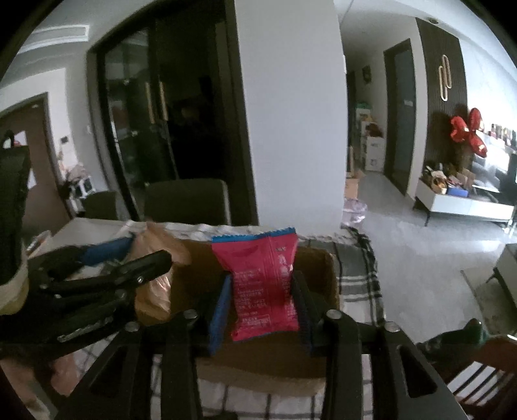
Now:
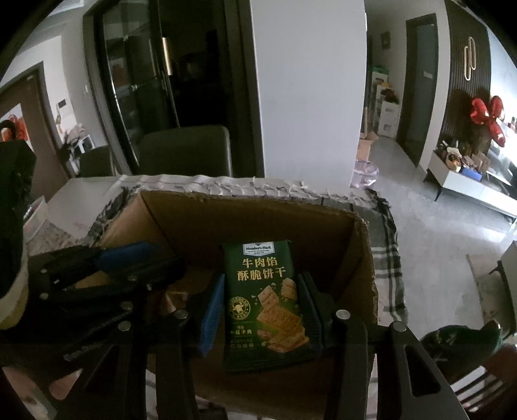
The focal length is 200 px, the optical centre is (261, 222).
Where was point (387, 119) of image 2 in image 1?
[373, 153]
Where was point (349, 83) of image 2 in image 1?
[332, 127]
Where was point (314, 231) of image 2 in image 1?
[298, 265]
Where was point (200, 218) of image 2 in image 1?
[213, 260]
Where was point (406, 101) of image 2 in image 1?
[390, 133]
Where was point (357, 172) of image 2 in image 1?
[346, 211]
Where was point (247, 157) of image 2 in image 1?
[241, 204]
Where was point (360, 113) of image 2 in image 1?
[344, 154]
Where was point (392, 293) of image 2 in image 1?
[372, 311]
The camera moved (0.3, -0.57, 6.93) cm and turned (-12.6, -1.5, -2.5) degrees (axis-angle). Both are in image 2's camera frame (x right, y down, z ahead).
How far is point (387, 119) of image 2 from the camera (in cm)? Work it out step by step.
Match in image 1: (373, 153)
Lens distortion: too large to triangulate
Depth by eye ≈ 230.9 cm
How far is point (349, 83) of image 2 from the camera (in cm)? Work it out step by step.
Match in image 1: (332, 127)
Lens distortion: too large to triangulate
Depth by eye ≈ 79.1 cm
